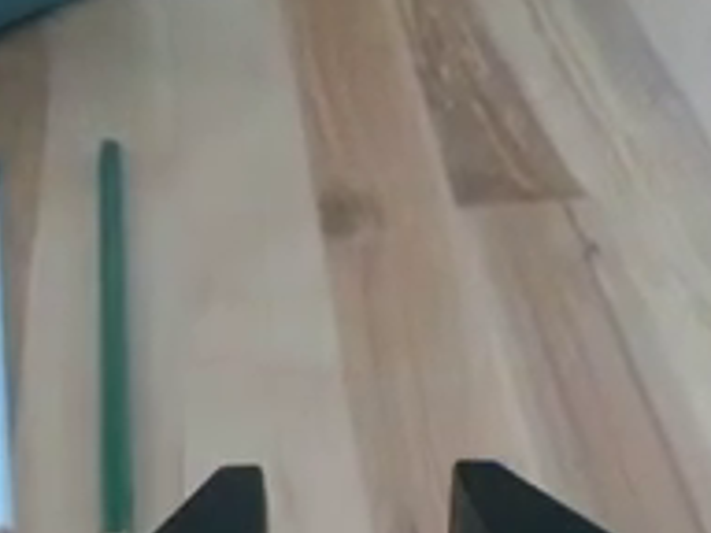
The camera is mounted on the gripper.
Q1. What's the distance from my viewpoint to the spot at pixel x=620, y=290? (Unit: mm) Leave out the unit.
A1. 354

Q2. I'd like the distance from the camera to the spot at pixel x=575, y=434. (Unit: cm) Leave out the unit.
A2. 31.2

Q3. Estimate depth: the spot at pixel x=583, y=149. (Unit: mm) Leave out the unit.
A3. 404

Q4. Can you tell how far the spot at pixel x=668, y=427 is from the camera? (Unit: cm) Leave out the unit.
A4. 31.5

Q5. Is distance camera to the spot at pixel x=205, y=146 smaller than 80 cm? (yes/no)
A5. Yes

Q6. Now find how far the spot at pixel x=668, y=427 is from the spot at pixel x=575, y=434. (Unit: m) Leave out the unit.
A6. 0.024

